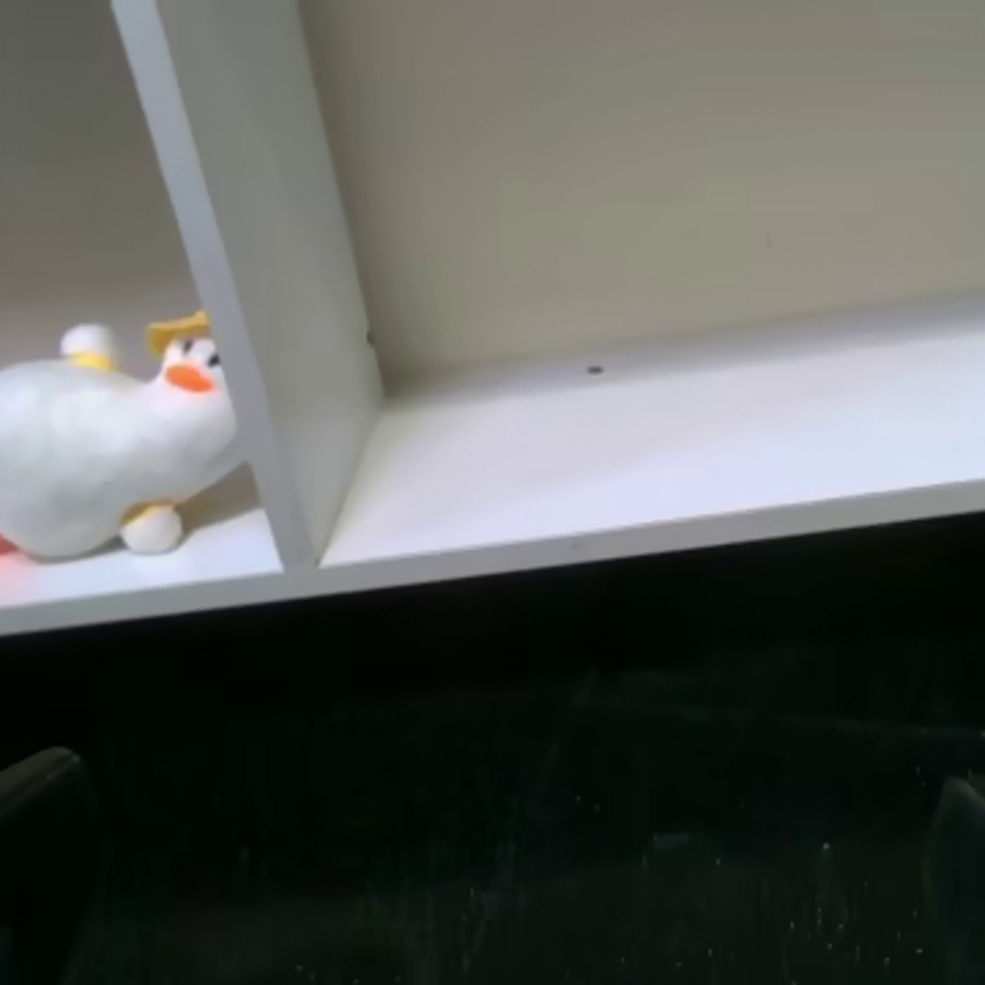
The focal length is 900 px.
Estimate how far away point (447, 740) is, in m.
0.371
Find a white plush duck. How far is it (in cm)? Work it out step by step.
Position in the image: (94, 447)
Edge pixels: (29, 366), (54, 556)
Size in pixels = √((54 − 29)² + (556 − 366)²) = 192 px
True size ≈ 7.3 cm
Depth = focal length × true size ÷ size in pixels = 900 × 7.3 ÷ 192 = 34.2 cm
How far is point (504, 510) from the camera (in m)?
0.339
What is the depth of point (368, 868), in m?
0.323
